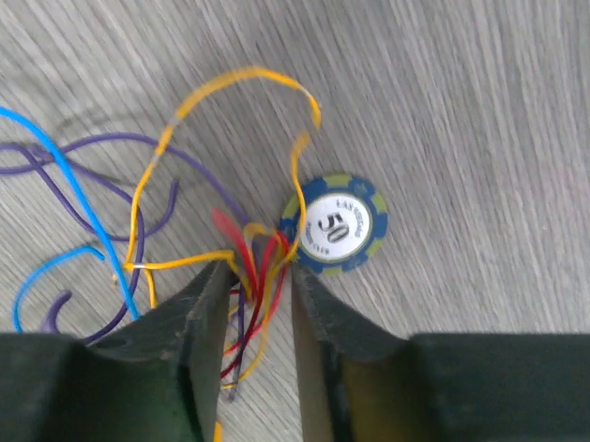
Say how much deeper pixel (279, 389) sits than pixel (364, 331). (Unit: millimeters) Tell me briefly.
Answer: 99 mm farther.
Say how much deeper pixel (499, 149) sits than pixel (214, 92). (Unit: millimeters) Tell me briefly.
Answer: 27 mm farther.
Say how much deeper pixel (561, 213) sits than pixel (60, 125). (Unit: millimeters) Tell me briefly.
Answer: 49 mm farther.
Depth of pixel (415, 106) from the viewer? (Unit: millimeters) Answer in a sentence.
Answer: Its depth is about 138 mm.
